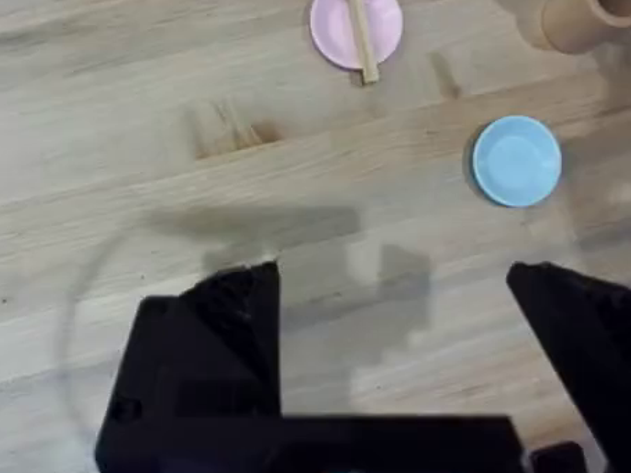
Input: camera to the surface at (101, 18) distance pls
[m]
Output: 0.405 metres.
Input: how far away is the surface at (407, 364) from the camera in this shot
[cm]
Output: 44.0 centimetres.
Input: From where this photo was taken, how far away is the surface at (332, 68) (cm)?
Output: 43.6 centimetres.
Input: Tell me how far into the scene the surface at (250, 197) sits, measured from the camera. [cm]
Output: 42.2 centimetres.
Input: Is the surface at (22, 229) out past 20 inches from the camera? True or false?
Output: False.
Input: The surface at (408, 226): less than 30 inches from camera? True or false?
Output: True.
